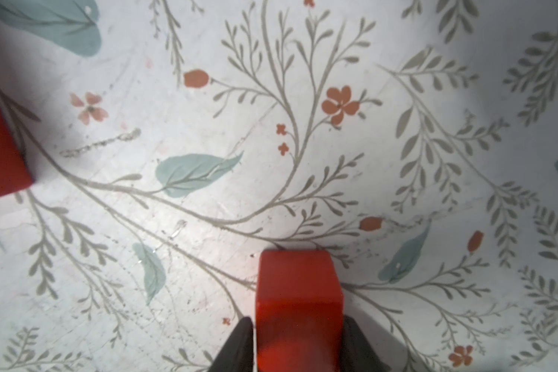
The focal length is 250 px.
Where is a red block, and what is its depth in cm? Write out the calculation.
Location: (298, 295)
Opposite edges: (256, 334), (341, 334)
Span in pixels = 341 − 256 = 85 px
Real span ≈ 2.8 cm
Depth = focal length × real span / span in pixels = 250 × 2.8 / 85 = 8.2 cm
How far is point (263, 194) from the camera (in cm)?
10.1
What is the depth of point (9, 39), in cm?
7.9
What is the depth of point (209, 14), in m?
0.082
